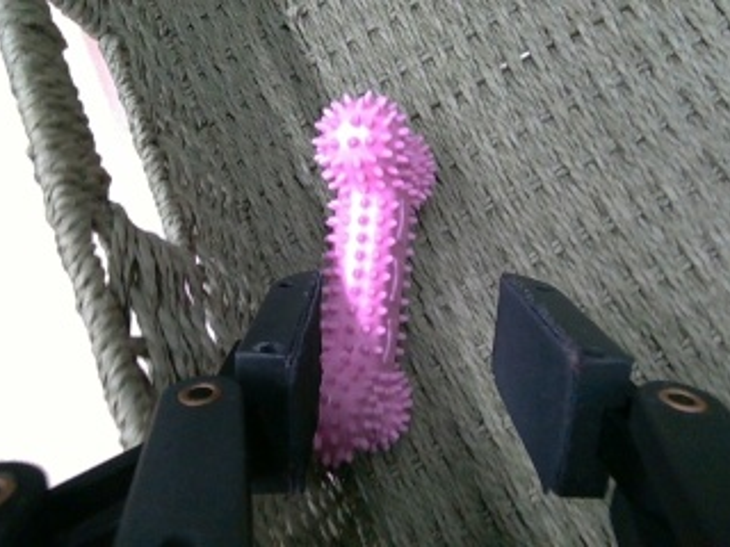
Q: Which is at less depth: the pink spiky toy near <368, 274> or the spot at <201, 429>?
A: the spot at <201, 429>
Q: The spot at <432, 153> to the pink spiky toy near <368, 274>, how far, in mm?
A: 75 mm
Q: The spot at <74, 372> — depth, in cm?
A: 23.3 cm
